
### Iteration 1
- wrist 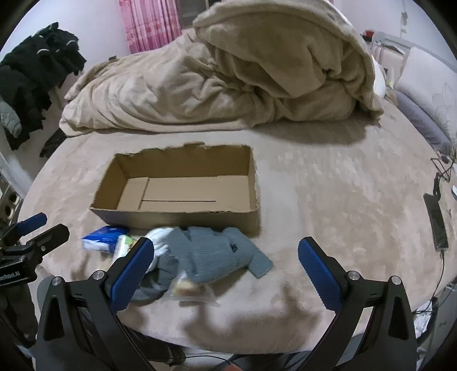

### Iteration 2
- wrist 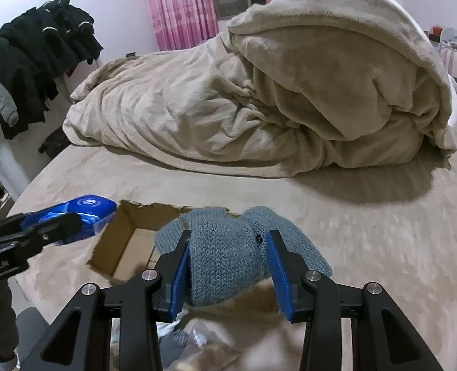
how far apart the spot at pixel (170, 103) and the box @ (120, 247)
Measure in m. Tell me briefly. 0.300m or so.
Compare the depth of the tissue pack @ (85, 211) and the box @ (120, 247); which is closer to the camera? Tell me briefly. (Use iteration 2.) the tissue pack
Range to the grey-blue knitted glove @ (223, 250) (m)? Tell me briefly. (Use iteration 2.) It's about 0.114m away.
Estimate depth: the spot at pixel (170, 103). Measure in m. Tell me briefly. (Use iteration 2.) Looks like 0.412m.
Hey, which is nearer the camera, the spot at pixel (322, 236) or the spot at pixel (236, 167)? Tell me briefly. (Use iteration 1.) The nearer one is the spot at pixel (322, 236).
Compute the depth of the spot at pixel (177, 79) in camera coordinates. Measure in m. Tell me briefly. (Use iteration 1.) The camera is 0.346m from the spot at pixel (177, 79).
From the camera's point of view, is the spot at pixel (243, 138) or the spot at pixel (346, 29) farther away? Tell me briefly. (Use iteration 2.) My answer is the spot at pixel (243, 138).
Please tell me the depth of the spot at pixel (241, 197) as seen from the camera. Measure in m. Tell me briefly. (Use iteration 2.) Approximately 0.389m.
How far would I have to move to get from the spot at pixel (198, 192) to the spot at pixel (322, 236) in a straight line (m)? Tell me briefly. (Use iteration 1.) I get 0.216m.
